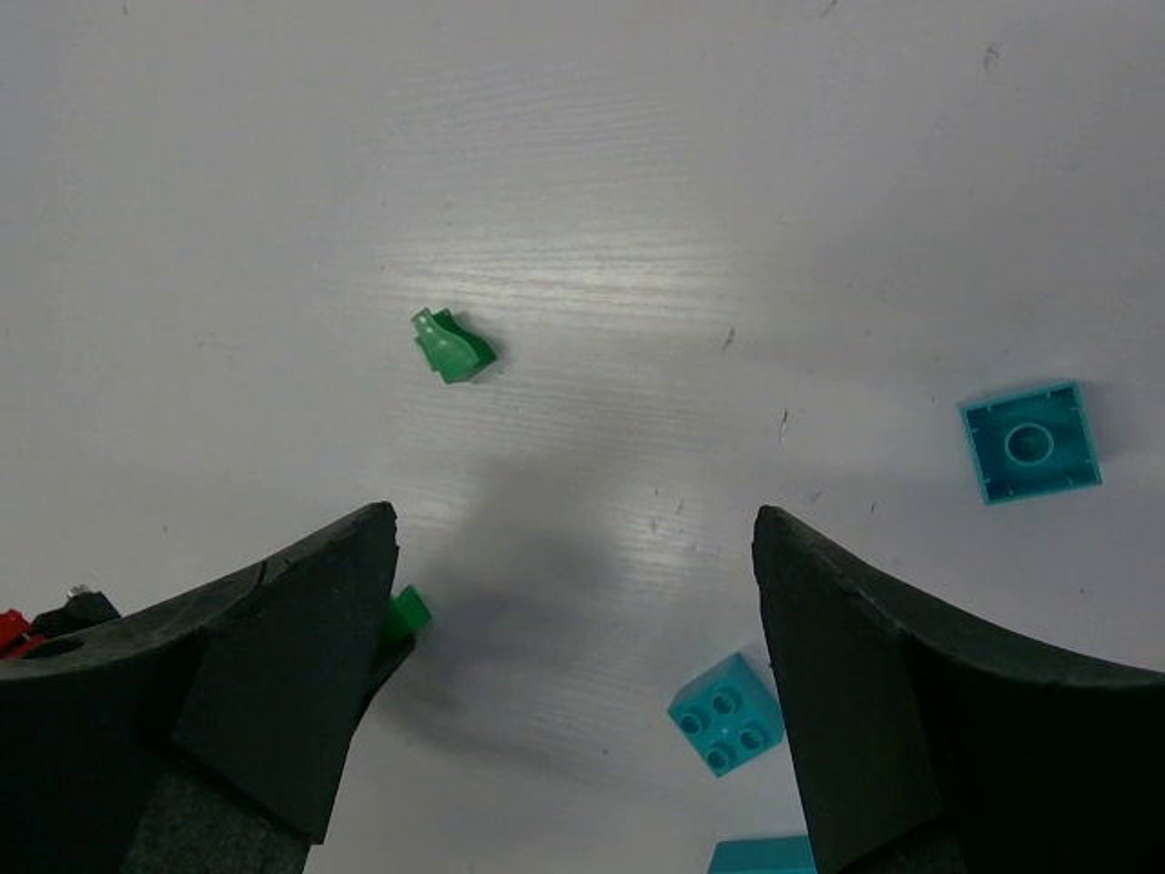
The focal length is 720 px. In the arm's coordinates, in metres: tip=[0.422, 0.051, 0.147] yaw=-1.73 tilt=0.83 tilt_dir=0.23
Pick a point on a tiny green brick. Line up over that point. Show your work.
Tiny green brick: pixel (406, 618)
Spot straight below the gripper: (721, 443)
Gap right in the image ≈ -0.144 m
Gap up in the image ≈ -0.088 m
Image right, in the arm's axes = (cos(yaw), sin(yaw)) = (cos(-1.73), sin(-1.73)) = (-0.159, -0.987)
Image up, in the arm's axes = (-sin(yaw), cos(yaw)) = (0.987, -0.159)
Move = gap right · image right + gap up · image up = -0.144 · (-0.159, -0.987) + (-0.088) · (0.987, -0.159) = (-0.064, 0.156) m
Goal = tip + move = (0.422, 0.051) + (-0.064, 0.156) = (0.358, 0.207) m
Length of the move = √((-0.064)² + 0.156²) = 0.169 m
Lined up before moving (within 0.02 m)? 0.169 ≥ 0.02, so no
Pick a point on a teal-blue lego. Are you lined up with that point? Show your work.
Teal-blue lego: pixel (725, 711)
Spot straight below the gripper: (721, 443)
Gap right in the image ≈ 0.008 m
Gap up in the image ≈ -0.098 m
Image right, in the arm's axes = (cos(yaw), sin(yaw)) = (cos(-1.73), sin(-1.73)) = (-0.159, -0.987)
Image up, in the arm's axes = (-sin(yaw), cos(yaw)) = (0.987, -0.159)
Move = gap right · image right + gap up · image up = 0.008 · (-0.159, -0.987) + (-0.098) · (0.987, -0.159) = (-0.098, 0.008) m
Goal = tip + move = (0.422, 0.051) + (-0.098, 0.008) = (0.324, 0.059) m
Length of the move = √((-0.098)² + 0.008²) = 0.098 m
Lined up (within 0.02 m)? 0.098 ≥ 0.02, so no
